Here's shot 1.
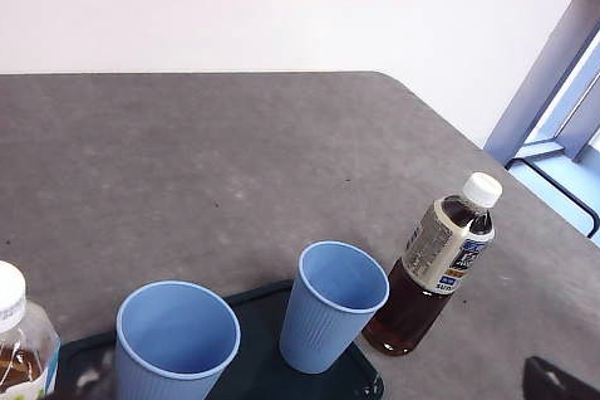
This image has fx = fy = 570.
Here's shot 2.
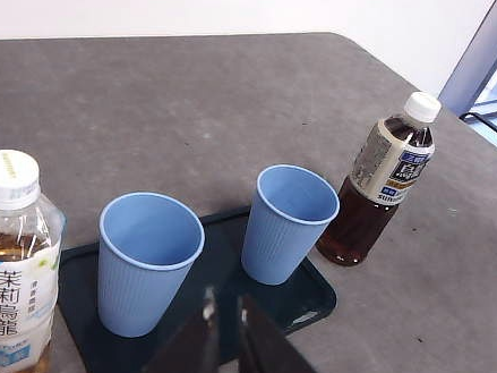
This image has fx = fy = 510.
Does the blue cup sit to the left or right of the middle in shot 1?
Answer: Left.
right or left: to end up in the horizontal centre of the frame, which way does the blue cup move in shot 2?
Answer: Right.
